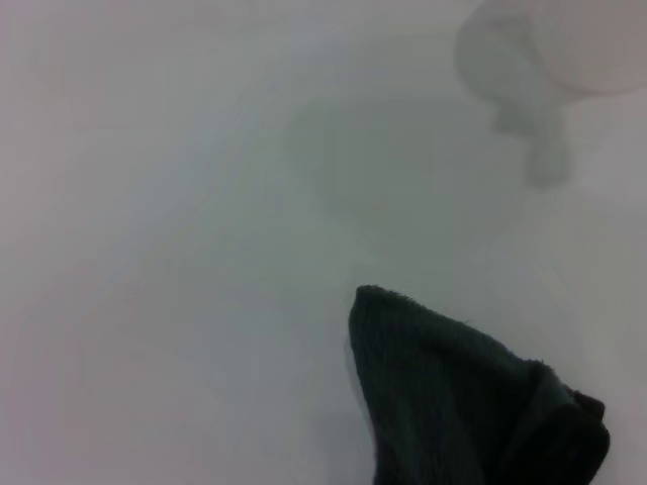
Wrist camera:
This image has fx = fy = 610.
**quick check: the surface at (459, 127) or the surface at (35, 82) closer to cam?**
the surface at (459, 127)

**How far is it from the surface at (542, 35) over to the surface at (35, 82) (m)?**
0.267 m

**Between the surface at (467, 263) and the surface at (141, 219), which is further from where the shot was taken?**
the surface at (141, 219)

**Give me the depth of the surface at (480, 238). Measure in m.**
0.232 m

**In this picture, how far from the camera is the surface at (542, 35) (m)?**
0.266 m

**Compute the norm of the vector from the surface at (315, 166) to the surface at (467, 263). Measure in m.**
0.080 m

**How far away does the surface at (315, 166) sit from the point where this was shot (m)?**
0.269 m

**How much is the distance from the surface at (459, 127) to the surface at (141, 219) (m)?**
0.147 m

